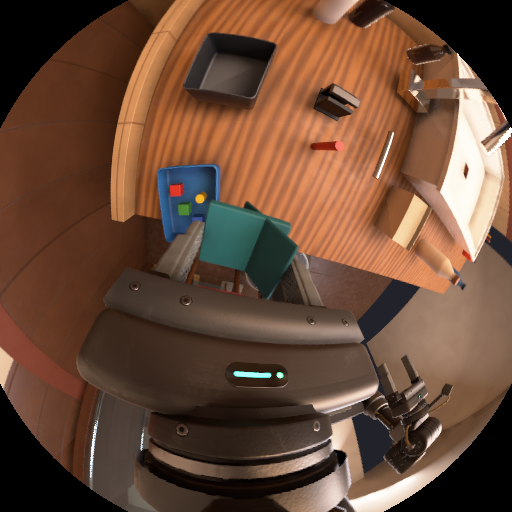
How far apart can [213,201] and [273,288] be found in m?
0.084

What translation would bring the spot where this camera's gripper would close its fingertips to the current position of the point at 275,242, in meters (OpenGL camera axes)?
(0.027, -0.003, 0.023)

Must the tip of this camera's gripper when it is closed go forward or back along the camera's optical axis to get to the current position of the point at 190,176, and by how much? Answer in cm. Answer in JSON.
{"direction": "forward", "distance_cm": 15.9}

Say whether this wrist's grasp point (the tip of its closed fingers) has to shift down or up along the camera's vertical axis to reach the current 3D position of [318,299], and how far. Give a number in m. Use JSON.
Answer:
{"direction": "down", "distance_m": 0.040}

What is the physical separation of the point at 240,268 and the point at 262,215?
5.7cm

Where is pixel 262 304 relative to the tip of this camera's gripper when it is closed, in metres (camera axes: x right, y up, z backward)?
(0.015, -0.032, 0.085)

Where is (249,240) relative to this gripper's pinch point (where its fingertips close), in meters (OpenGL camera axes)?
(0.007, 0.000, 0.006)

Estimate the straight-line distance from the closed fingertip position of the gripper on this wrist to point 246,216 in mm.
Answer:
27

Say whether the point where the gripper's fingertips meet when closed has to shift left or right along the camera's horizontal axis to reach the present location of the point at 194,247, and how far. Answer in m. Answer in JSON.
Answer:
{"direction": "left", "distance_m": 0.030}

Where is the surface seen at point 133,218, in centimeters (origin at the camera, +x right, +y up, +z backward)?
(-89.3, 27.3, -101.5)

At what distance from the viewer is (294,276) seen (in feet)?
0.379

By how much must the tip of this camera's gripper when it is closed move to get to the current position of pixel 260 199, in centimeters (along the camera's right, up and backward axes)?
(2.2, 10.8, -20.2)

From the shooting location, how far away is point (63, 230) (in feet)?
1.241

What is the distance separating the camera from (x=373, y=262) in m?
0.475

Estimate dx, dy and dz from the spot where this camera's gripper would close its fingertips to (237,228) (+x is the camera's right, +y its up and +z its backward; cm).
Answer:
(-0.3, 1.0, 1.4)

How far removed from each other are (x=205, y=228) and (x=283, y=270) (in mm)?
71

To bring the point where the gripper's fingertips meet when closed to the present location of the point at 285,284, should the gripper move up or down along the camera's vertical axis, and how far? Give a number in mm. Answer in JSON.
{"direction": "down", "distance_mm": 34}

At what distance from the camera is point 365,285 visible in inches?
71.67

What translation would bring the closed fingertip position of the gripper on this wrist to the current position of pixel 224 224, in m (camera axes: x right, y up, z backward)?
(-0.013, 0.013, 0.016)

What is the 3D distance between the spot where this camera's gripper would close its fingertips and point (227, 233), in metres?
0.017
